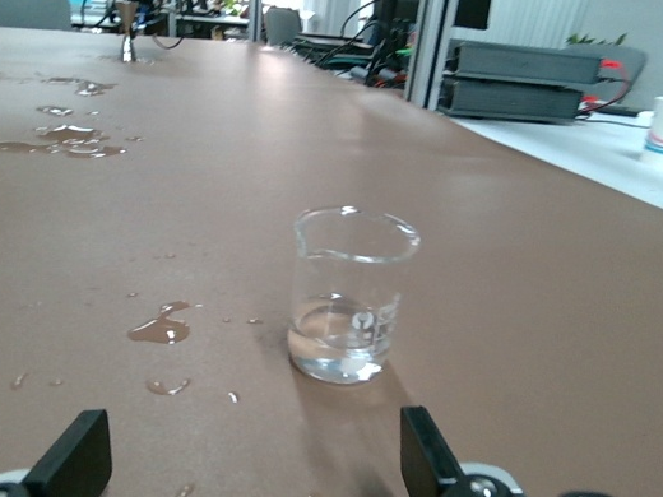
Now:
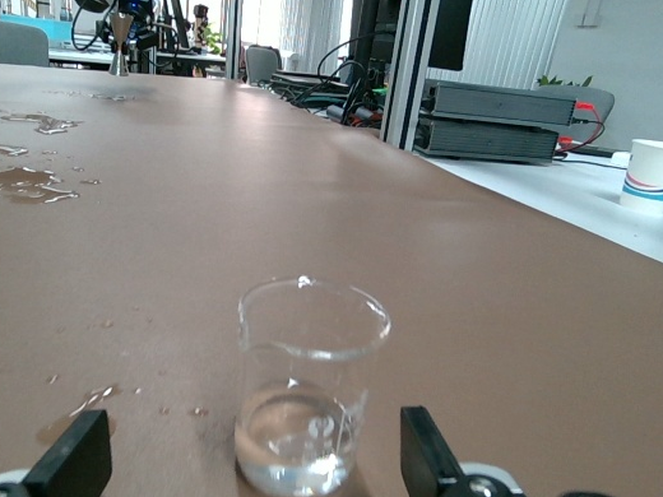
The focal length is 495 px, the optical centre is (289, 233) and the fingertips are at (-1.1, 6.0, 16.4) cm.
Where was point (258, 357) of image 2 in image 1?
[312, 262]
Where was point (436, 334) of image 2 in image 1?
[457, 268]
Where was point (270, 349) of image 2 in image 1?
[322, 255]
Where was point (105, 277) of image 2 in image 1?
[161, 219]
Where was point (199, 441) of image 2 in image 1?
[258, 342]
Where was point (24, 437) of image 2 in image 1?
[117, 336]
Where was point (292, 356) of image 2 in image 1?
[341, 259]
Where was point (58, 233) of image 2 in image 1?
[112, 183]
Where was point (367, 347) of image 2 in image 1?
[400, 257]
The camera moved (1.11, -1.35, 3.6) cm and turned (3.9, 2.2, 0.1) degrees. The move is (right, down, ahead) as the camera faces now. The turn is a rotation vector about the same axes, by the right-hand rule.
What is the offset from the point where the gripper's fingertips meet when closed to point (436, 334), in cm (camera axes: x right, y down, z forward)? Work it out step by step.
In image 1: (457, 268)
Lens distortion: small
Corrected for the turn = (457, 268) rotated by (-3.9, -2.2, -0.1) degrees = (437, 301)
Parallax in y = 301 - 334 = -33 px
Pixels from centre = 301 - 233 = 68 px
Depth = (focal length * move down - pixels from centre * move ahead) / parallax = (495 * (-1.35) - 68 * 3.6) / (-33) = (-668.25 - 244.8) / (-33) = -913.05 / (-33) = 27.7 cm
Right of the camera = (x - centre x) * depth / focal length = (436 - 289) * 27.7 / 495 = 8.2 cm
Down from the camera = (y - centre y) * depth / focal length = (334 - 233) * 27.7 / 495 = 5.7 cm
From the fingertips = (right, down, depth) - fingertips = (8.2, 5.7, 27.7) - (-1.1, 6.0, 16.4) = (9.3, -0.3, 11.3) cm
Between the fingers? no
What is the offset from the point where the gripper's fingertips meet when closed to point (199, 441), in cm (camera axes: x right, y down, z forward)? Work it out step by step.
In image 1: (258, 342)
Lens distortion: small
Corrected for the turn = (258, 342) rotated by (-3.9, -2.2, -0.1) degrees = (238, 378)
Parallax in y = 378 - 441 = -63 px
Pixels from centre = 378 - 233 = 145 px
Depth = (focal length * move down - pixels from centre * move ahead) / parallax = (495 * (-1.35) - 145 * 3.6) / (-63) = (-668.25 - 522) / (-63) = -1190.25 / (-63) = 18.9 cm
Right of the camera = (x - centre x) * depth / focal length = (199 - 289) * 18.9 / 495 = -3.4 cm
Down from the camera = (y - centre y) * depth / focal length = (441 - 233) * 18.9 / 495 = 7.9 cm
From the fingertips = (right, down, depth) - fingertips = (-3.4, 7.9, 18.9) - (-1.1, 6.0, 16.4) = (-2.3, 1.9, 2.5) cm
Between the fingers? no
